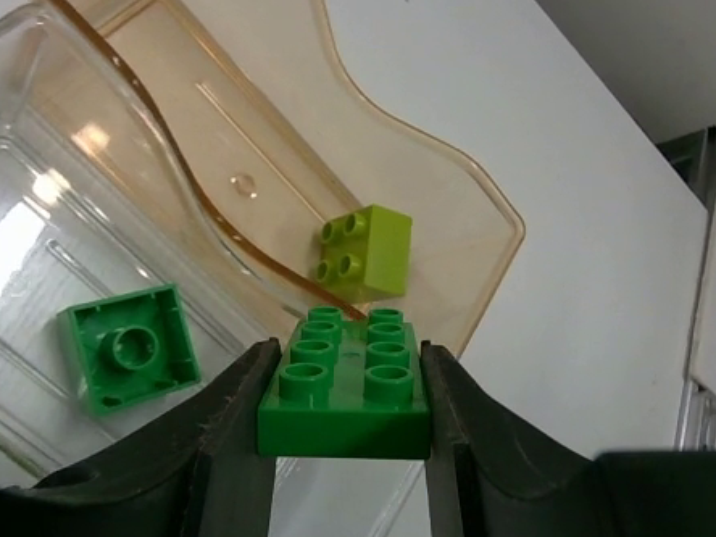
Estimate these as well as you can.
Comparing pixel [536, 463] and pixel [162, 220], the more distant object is pixel [162, 220].
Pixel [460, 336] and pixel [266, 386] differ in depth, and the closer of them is pixel [266, 386].
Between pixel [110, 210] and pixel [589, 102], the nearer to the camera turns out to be pixel [110, 210].
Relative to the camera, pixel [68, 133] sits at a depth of 8 in.
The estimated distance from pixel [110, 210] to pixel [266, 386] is 5 in.
